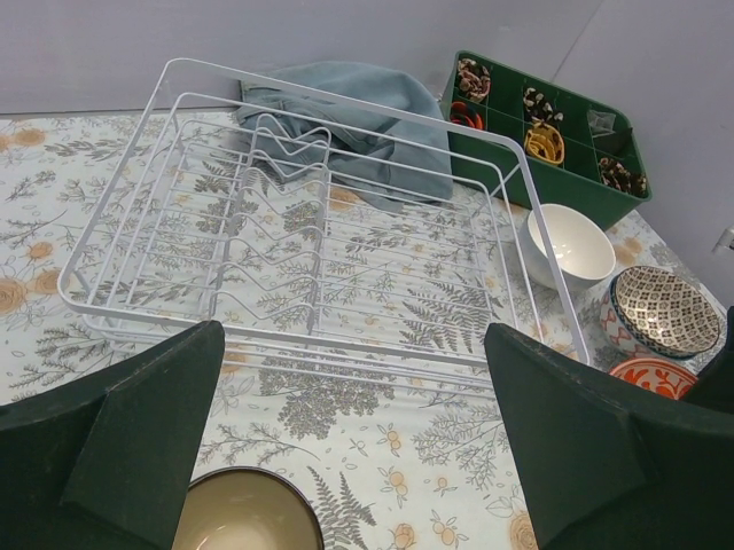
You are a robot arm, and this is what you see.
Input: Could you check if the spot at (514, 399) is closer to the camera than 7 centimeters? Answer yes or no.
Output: No.
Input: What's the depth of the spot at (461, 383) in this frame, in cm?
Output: About 45.5 centimeters.
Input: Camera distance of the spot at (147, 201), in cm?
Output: That's 48.2 centimeters.
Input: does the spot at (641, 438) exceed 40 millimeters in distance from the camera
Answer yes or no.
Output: Yes.
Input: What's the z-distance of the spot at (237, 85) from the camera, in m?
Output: 0.616 meters.
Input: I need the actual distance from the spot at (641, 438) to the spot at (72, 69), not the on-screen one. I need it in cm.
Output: I'd say 65.2 centimeters.
